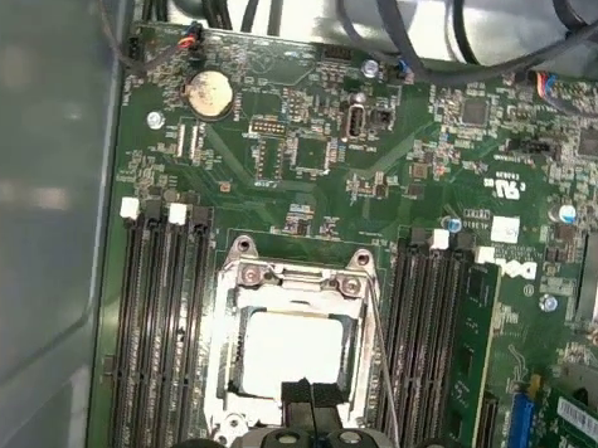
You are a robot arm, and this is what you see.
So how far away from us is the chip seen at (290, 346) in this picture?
23.1 cm
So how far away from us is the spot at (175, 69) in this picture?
22.6 cm
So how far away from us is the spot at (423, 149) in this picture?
23.8 cm
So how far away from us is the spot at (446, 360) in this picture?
24.4 cm
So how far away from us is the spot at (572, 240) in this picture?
24.3 cm
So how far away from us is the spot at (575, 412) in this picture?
21.0 cm
